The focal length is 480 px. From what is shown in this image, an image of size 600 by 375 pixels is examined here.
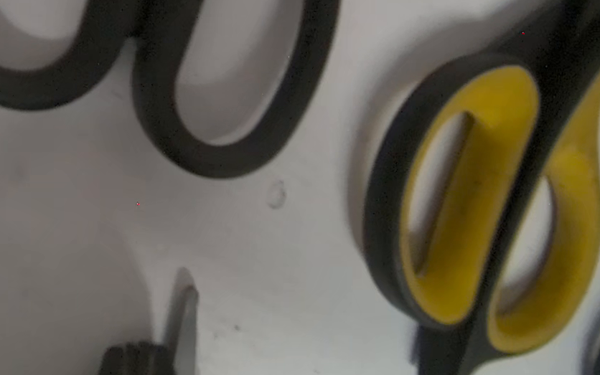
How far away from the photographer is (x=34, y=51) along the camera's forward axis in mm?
71

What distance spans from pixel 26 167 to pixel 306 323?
6.8 centimetres

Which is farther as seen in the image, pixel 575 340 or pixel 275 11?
pixel 575 340

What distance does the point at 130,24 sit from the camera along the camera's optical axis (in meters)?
0.073

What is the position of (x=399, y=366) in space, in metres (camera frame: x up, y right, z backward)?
(-0.037, 0.020, -0.134)

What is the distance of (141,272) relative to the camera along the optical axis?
0.306 ft

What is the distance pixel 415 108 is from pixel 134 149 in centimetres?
5.6

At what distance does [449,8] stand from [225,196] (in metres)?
0.062

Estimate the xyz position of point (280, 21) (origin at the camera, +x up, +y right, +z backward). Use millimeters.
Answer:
(30, -4, -95)

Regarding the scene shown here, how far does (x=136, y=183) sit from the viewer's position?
88mm

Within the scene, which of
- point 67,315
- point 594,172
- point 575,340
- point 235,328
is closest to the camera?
point 67,315

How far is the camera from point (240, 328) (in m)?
0.108

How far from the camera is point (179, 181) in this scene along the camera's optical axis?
92 mm

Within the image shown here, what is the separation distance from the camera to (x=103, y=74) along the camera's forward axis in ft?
0.238

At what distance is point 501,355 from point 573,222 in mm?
35

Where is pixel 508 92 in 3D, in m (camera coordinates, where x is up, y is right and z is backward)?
(0.020, 0.040, -0.116)

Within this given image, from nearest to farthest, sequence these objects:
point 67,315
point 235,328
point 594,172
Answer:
point 67,315, point 235,328, point 594,172

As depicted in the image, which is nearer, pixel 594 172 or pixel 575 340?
pixel 594 172

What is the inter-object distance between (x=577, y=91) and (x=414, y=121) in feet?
0.131

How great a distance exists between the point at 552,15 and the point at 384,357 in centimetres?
8.0

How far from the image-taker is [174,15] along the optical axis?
0.077 metres

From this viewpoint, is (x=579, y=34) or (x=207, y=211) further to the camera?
(x=579, y=34)

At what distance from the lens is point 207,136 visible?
9.3 cm
